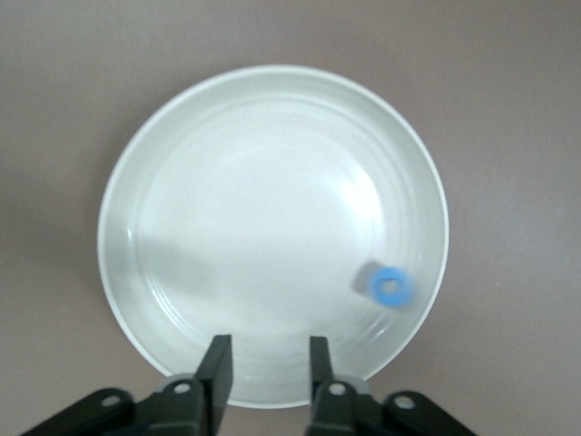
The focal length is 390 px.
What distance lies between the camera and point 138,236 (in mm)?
220

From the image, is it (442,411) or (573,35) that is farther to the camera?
(573,35)

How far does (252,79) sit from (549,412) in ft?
1.073

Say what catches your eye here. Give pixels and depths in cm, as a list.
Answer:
- beige plate [226, 156]: 22.3 cm

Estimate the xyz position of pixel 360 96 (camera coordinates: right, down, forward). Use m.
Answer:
(0.038, -0.066, 0.211)

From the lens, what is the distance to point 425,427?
3.86 inches

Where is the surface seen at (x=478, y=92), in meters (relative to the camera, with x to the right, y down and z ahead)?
(0.120, -0.080, 0.243)

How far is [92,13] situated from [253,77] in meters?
0.094

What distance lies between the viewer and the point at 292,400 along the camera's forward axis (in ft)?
0.785

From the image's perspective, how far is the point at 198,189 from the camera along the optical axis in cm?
22.4

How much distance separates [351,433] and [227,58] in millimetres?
198

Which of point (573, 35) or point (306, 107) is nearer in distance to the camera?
point (306, 107)

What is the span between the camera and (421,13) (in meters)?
0.230

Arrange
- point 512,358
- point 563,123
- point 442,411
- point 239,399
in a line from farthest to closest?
point 512,358
point 563,123
point 239,399
point 442,411

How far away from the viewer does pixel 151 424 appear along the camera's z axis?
3.95 inches

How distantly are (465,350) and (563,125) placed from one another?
0.169 m

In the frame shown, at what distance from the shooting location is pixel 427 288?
0.781 feet

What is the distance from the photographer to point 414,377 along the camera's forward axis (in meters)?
0.272
